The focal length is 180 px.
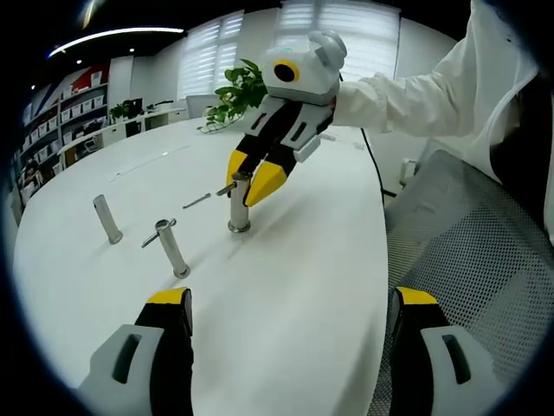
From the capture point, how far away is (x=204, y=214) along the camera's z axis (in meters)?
0.239

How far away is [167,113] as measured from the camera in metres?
2.197

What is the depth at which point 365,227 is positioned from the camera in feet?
0.874

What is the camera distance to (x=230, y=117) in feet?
2.245

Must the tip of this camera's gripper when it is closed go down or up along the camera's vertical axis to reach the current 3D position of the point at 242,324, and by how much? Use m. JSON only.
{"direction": "down", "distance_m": 0.036}

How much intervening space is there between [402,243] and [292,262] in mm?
182

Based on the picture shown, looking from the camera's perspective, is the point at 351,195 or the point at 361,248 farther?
the point at 351,195

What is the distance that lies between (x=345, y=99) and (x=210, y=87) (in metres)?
3.445

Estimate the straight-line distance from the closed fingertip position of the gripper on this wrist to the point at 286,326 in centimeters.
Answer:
4.3

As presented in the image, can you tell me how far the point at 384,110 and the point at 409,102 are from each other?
0.050m

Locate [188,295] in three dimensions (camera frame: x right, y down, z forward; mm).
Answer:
(-63, 53, 93)

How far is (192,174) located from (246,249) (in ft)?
0.768

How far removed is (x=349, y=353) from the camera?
11.4cm

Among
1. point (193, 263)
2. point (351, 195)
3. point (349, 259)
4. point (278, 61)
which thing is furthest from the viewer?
point (351, 195)

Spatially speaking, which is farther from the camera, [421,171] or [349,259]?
[421,171]

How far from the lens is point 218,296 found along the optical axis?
14.6 centimetres

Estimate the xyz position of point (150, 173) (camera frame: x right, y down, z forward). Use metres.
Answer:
(-0.314, -0.086, 0.323)

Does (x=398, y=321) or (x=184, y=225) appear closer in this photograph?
(x=398, y=321)

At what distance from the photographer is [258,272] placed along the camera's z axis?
0.178m

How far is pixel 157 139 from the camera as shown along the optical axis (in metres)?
0.569

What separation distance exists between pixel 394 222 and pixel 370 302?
0.181 meters

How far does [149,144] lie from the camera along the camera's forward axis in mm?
515

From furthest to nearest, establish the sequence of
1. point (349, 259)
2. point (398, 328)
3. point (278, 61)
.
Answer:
point (349, 259) > point (278, 61) > point (398, 328)

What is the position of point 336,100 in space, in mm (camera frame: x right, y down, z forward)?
(59, -138, 192)

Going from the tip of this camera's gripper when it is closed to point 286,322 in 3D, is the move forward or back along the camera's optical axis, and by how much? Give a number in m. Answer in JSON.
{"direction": "forward", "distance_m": 0.021}

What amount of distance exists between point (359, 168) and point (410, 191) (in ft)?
0.824

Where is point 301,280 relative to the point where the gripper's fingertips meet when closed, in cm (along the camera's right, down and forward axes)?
(1.0, 1.1, 6.1)
